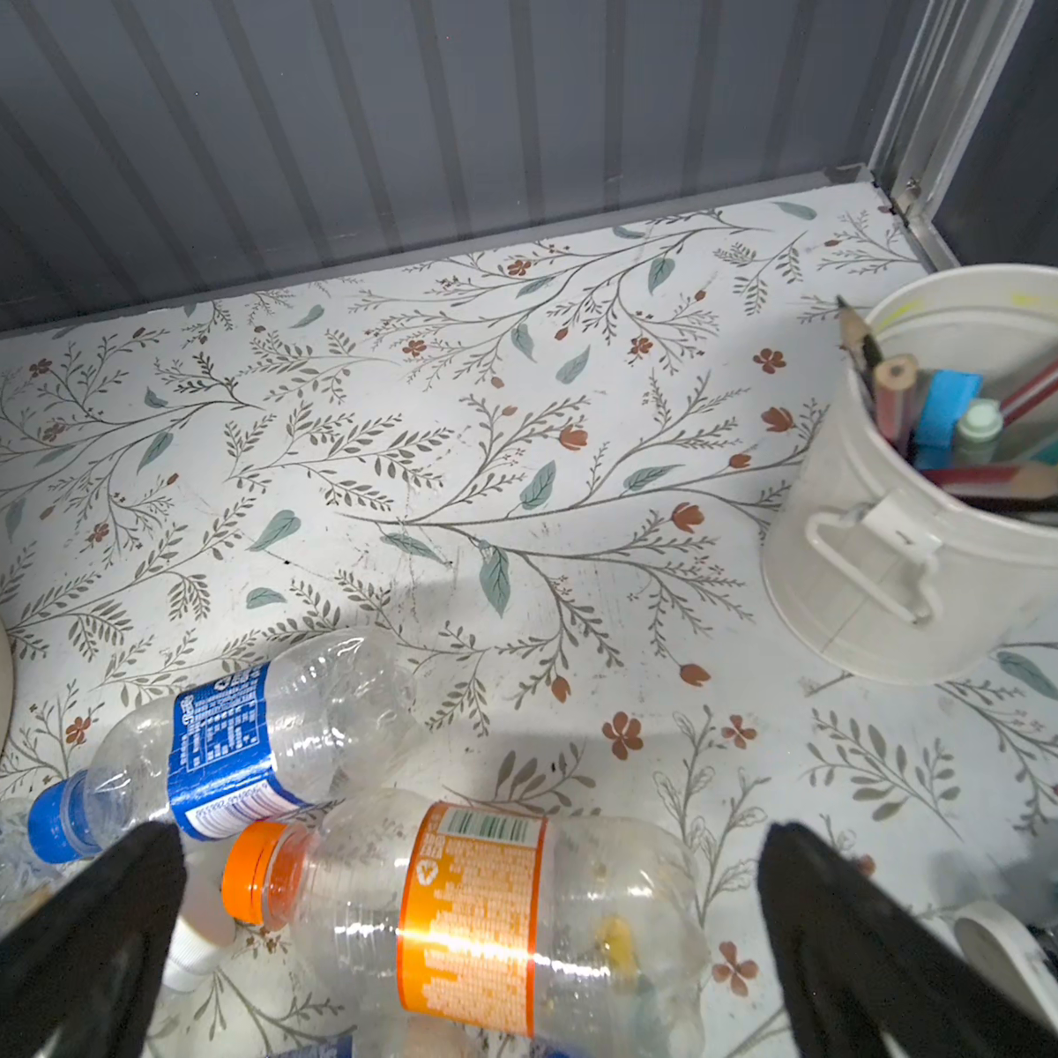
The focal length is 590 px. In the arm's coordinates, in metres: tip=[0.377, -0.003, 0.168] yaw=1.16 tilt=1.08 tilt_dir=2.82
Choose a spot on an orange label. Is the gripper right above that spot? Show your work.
Orange label: at (471, 890)
Spot straight below the gripper: (523, 899)
Error right in the picture ~ -0.015 m
Error up in the picture ~ 0.002 m
Picture right, in the arm's axes = (cos(yaw), sin(yaw)) = (cos(1.16), sin(1.16)) = (0.399, 0.917)
Picture up, in the arm's axes = (-sin(yaw), cos(yaw)) = (-0.917, 0.399)
Move = error right * picture right + error up * picture up = -0.015 * (0.399, 0.917) + 0.002 * (-0.917, 0.399) = (-0.008, -0.013) m
New position = tip + move = (0.377, -0.003) + (-0.008, -0.013) = (0.369, -0.016) m
Distance to move = sqrt((-0.008)**2 + (-0.013)**2) = 0.015 m
Lined up (within 0.02 m)? 0.015 < 0.02, so yes
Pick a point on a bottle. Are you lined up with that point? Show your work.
Bottle: at (283, 736)
Spot straight below the gripper: (523, 899)
Error right in the picture ~ -0.083 m
Error up in the picture ~ 0.049 m
Picture right, in the arm's axes = (cos(yaw), sin(yaw)) = (cos(1.16), sin(1.16)) = (0.399, 0.917)
Picture up, in the arm's axes = (-sin(yaw), cos(yaw)) = (-0.917, 0.399)
Move = error right * picture right + error up * picture up = -0.083 * (0.399, 0.917) + 0.049 * (-0.917, 0.399) = (-0.078, -0.057) m
New position = tip + move = (0.377, -0.003) + (-0.078, -0.057) = (0.299, -0.060) m
Distance to move = sqrt((-0.078)**2 + (-0.057)**2) = 0.097 m
Lined up (within 0.02 m)? 0.097 >= 0.02, so no
